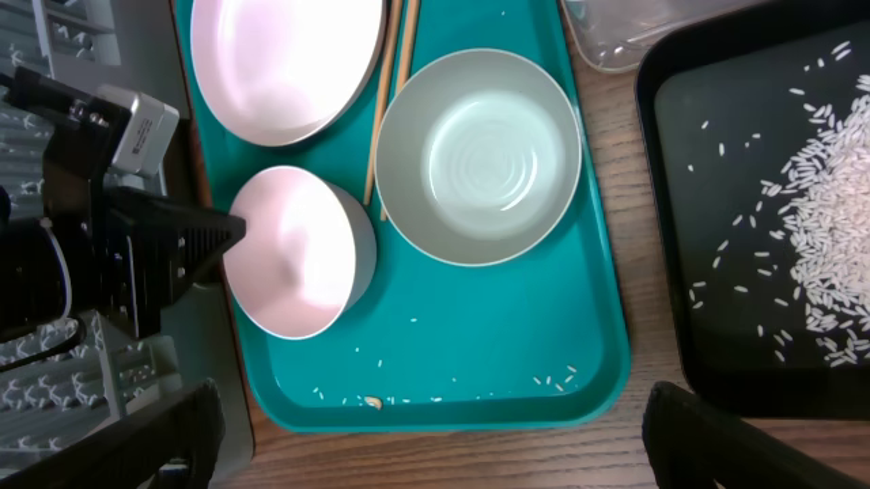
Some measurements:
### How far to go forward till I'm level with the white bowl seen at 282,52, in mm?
309 mm

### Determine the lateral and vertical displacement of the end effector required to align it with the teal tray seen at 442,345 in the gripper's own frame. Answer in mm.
7 mm to the right, 124 mm down

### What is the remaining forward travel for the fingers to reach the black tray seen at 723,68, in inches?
7.0 in

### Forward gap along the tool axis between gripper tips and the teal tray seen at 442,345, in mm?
180 mm

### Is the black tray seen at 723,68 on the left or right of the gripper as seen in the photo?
right

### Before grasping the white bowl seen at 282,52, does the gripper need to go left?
yes

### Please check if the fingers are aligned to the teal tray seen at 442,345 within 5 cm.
no

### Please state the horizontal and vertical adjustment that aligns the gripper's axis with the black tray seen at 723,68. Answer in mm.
153 mm to the right, 59 mm up

